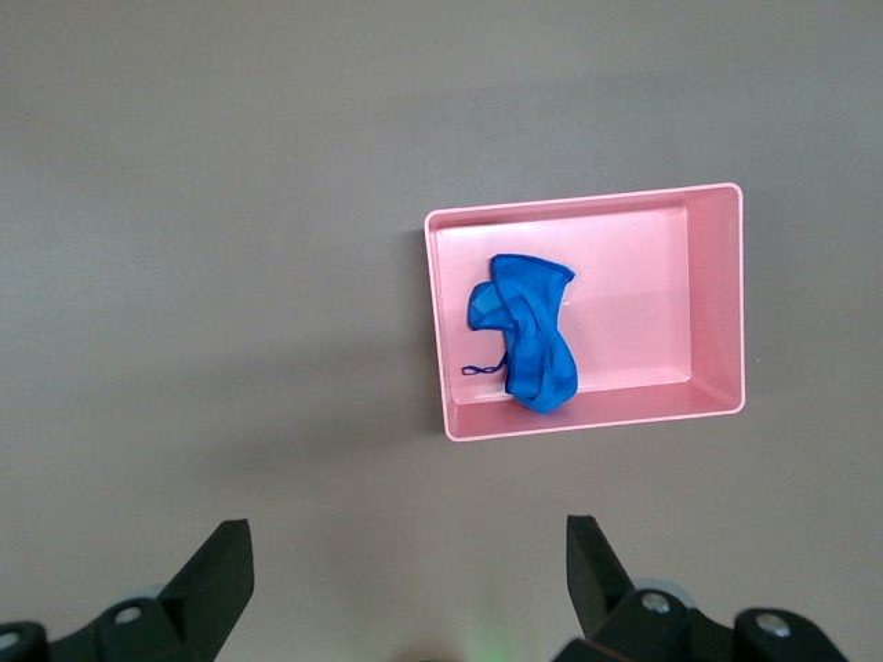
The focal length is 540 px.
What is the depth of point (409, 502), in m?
0.678
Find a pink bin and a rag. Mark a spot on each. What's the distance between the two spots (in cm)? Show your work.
Pink bin: at (716, 297), depth ≈ 58.2 cm
Rag: at (526, 331), depth ≈ 61.2 cm
Gap in the image plane ≈ 20.8 cm
Depth gap = 61.2 - 58.2 = 3.0 cm
Straight-line distance = sqrt(gap in the image plane^2 + depth gap^2) = sqrt(20.8^2 + 3.0^2) = 21.0 cm
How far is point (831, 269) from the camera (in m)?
0.634
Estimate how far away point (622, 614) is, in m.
0.103
